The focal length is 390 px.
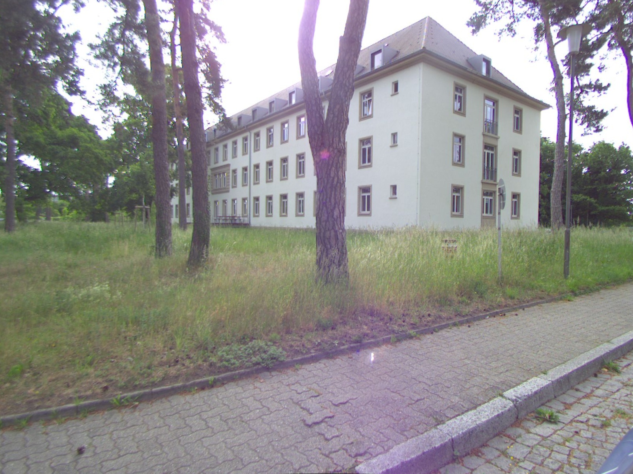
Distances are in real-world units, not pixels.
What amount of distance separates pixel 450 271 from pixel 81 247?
12616 mm

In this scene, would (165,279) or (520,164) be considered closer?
(165,279)

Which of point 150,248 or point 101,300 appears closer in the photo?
point 101,300

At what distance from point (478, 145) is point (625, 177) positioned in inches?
2143

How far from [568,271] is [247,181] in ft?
131

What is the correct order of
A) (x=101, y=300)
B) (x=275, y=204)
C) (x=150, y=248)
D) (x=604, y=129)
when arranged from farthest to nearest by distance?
(x=275, y=204) > (x=604, y=129) > (x=150, y=248) > (x=101, y=300)

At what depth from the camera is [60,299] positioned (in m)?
5.51

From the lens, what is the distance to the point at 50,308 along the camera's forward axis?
17.0 ft

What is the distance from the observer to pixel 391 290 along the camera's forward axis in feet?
20.8

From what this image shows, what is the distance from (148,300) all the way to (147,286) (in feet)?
4.95

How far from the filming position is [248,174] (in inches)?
1782

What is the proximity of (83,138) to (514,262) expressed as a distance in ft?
143

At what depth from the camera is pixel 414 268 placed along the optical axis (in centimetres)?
699

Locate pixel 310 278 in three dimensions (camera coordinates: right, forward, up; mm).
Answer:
(-92, 6054, -614)

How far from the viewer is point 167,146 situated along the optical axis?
1077 cm

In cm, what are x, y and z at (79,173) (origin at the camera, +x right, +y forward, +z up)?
(-2318, 3927, 603)

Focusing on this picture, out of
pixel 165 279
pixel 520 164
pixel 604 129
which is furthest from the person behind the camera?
pixel 520 164

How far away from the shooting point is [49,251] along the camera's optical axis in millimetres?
11333

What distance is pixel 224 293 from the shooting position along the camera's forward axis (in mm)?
5857

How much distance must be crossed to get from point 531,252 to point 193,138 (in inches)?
327

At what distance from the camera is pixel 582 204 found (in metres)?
73.7

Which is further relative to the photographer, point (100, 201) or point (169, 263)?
point (100, 201)

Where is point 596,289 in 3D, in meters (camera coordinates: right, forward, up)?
(5.97, 8.19, -1.08)
